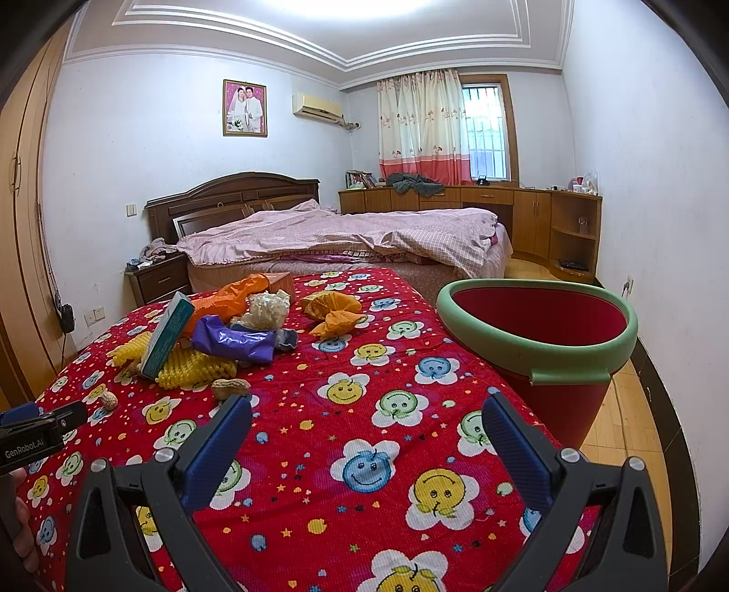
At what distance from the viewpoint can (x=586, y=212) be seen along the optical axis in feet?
5.95

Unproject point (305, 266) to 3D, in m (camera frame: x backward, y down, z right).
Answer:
(-1.147, -0.209, -0.252)

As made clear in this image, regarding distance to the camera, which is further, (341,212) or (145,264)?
(341,212)

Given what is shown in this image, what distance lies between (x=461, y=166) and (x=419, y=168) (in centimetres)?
56.3

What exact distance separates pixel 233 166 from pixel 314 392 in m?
2.76

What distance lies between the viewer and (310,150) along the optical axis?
301.3 centimetres

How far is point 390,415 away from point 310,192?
3364mm

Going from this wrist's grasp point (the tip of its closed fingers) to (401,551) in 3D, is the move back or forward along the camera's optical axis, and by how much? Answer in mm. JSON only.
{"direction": "back", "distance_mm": 39}

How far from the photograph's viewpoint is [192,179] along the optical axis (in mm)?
1865

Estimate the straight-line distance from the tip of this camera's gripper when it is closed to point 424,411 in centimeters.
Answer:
6.3

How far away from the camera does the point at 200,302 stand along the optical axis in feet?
1.00

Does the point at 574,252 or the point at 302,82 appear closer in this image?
the point at 574,252

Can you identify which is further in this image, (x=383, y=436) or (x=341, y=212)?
(x=341, y=212)

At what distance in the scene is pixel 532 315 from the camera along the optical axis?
0.37m

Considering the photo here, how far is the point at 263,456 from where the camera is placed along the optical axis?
5.76 inches

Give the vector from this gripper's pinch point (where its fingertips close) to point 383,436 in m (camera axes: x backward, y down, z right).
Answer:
(-0.029, 0.036, 0.010)

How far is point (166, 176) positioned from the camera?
1641 millimetres

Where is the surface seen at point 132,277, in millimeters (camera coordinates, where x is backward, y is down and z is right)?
(-1438, -274, -1627)

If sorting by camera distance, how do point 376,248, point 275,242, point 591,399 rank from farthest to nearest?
point 275,242 > point 376,248 > point 591,399

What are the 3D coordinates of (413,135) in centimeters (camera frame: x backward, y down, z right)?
(-309.6, -238.5, 63.4)

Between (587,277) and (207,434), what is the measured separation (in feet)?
8.77

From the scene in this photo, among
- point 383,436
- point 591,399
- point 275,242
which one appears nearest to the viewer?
point 383,436

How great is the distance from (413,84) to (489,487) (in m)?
4.15

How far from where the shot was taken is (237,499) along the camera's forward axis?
0.12 metres

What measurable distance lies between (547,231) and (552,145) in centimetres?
116.1

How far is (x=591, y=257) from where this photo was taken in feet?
6.11

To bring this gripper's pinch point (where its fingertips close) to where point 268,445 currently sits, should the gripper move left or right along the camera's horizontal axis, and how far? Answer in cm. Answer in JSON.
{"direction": "left", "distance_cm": 6.2}
